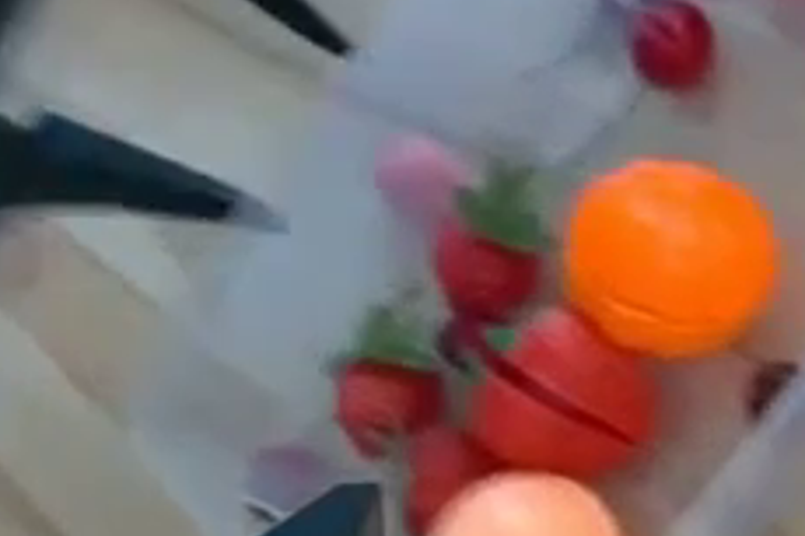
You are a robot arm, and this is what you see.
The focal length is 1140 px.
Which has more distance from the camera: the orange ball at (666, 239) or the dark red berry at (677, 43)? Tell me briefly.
The dark red berry, by depth.
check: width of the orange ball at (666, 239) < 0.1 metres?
yes
